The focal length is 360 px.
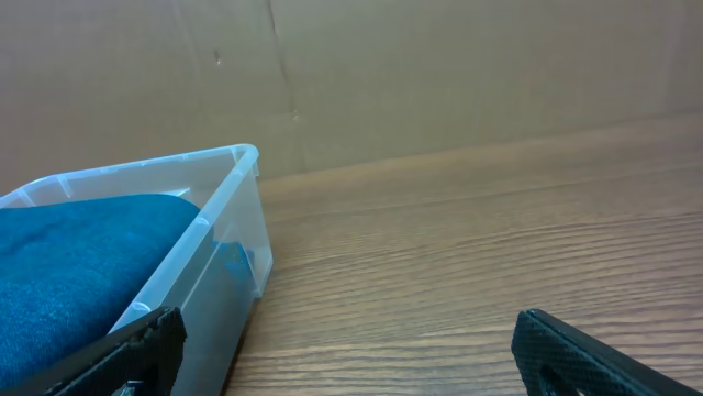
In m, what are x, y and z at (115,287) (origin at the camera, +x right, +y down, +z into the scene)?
(-0.143, 0.056, 0.218)

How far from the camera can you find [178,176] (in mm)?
403

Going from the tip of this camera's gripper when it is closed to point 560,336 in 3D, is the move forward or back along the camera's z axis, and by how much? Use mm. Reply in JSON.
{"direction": "back", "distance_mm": 20}

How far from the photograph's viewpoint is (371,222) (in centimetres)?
45.8

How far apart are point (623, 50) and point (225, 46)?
24.70 inches

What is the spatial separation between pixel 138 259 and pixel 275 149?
41.1 cm

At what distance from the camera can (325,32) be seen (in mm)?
553

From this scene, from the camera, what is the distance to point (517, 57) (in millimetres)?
563

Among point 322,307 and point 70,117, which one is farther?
point 70,117

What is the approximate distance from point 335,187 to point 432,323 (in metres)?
0.304

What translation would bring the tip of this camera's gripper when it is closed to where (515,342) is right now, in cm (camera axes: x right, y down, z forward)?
(4.5, 0.5, 0.1)

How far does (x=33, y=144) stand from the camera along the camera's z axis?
0.635m

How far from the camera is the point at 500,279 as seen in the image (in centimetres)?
33.4

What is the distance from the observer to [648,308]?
280 millimetres

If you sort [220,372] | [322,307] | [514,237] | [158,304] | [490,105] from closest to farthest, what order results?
[158,304] → [220,372] → [322,307] → [514,237] → [490,105]

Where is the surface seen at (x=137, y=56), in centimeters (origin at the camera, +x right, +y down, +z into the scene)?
(-33.8, -22.4, 56.7)

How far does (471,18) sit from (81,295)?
0.582m

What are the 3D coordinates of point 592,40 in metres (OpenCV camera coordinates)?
(0.381, -0.244, 0.550)

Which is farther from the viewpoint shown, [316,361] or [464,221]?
[464,221]

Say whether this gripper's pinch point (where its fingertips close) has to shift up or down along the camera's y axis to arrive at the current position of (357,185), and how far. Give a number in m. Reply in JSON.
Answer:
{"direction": "up", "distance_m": 0.052}

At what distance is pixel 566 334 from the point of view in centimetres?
7.4

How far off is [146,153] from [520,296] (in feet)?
2.081

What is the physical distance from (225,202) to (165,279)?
8.7 cm

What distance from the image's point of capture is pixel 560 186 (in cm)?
45.5

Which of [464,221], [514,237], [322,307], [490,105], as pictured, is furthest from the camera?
[490,105]

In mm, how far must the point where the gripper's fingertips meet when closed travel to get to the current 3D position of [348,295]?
264
